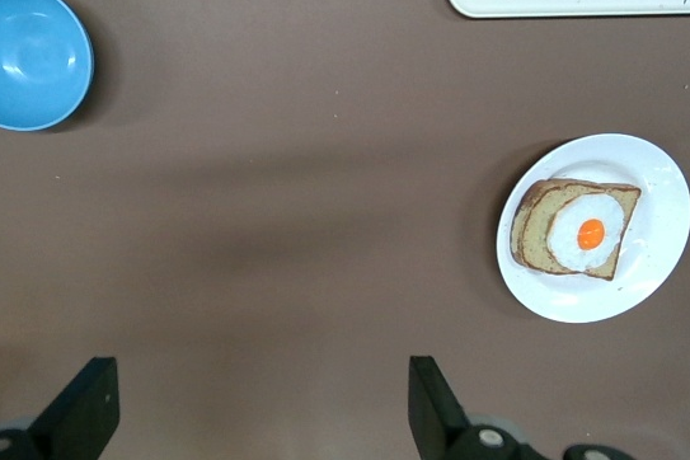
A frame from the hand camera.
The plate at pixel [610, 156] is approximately 0.225 meters in width.
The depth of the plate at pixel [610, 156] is 0.533 meters.
